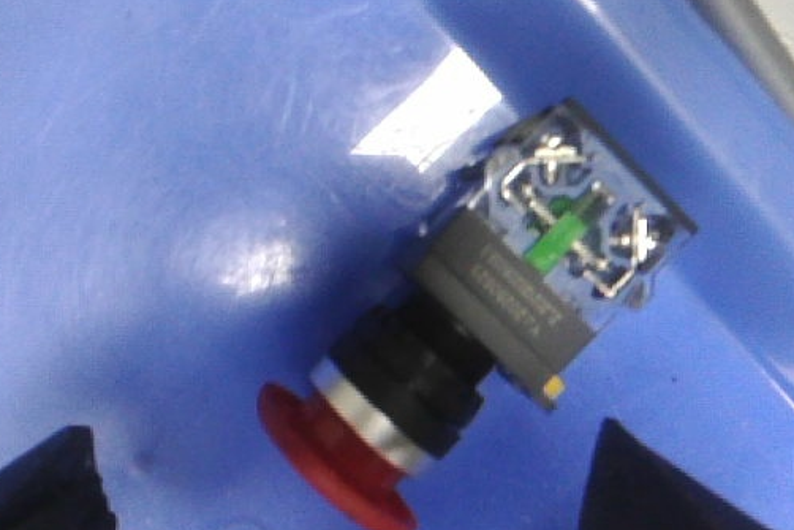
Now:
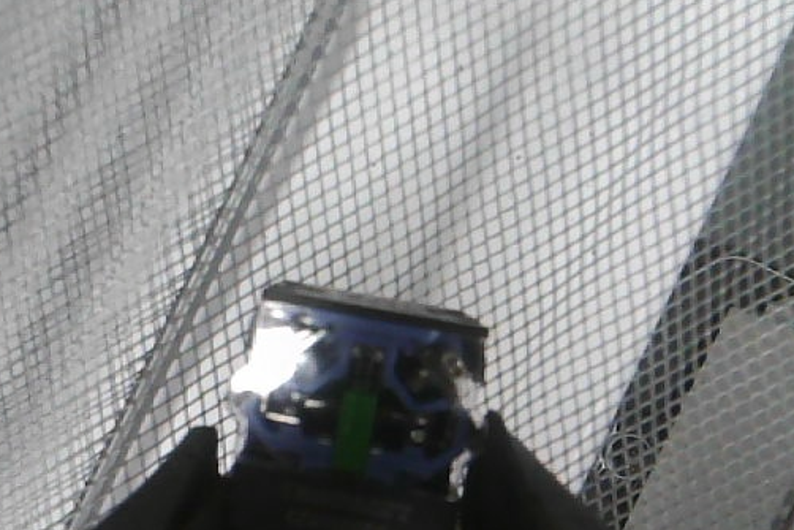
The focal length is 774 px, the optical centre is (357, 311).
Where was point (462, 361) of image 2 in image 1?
moved
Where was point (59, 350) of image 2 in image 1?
out of view
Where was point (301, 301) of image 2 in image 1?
moved
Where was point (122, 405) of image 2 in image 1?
out of view
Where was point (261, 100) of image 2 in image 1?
out of view
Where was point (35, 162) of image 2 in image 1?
out of view
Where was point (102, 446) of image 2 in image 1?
out of view
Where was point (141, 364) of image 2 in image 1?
out of view
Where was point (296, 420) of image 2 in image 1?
moved
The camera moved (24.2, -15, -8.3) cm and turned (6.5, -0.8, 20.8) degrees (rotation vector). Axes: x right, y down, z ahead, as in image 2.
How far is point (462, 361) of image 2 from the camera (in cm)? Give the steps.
Match in image 1: it moved, so can't triangulate
Depth: about 11.7 cm
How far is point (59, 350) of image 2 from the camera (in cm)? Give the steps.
Match in image 1: out of view, so can't triangulate
Depth: about 24.4 cm
